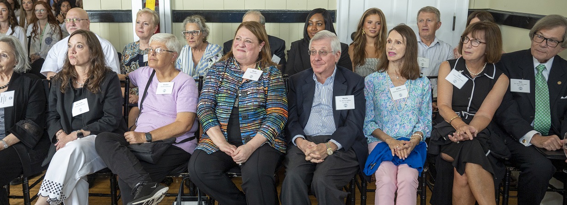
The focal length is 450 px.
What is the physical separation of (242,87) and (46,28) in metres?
3.39

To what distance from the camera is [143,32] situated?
416cm

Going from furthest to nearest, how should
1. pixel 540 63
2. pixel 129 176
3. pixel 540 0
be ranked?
1. pixel 540 0
2. pixel 540 63
3. pixel 129 176

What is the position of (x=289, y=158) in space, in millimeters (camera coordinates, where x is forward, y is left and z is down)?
(2634, -35, 326)

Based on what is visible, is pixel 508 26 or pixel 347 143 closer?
pixel 347 143

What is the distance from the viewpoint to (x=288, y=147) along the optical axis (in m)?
2.77

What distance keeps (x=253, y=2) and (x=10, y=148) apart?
2.95 meters

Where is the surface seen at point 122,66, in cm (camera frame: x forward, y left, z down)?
(417, 150, -33)

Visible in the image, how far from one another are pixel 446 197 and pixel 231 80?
1.48 meters

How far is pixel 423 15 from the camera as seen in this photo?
3.97 meters

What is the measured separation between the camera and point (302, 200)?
2474 millimetres

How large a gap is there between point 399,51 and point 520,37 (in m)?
1.83

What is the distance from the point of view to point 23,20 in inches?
209

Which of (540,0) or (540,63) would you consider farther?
(540,0)

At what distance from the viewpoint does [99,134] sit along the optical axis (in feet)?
8.53

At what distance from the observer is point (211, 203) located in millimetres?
2711

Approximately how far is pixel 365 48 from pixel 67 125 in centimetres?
246

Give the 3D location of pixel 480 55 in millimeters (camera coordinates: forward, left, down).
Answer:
(2853, -1232, -291)

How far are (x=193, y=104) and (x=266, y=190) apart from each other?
738 mm

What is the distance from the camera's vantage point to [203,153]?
2607 millimetres

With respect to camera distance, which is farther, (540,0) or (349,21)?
(349,21)

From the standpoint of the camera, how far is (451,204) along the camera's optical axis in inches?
108

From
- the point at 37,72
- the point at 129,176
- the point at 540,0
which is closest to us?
the point at 129,176
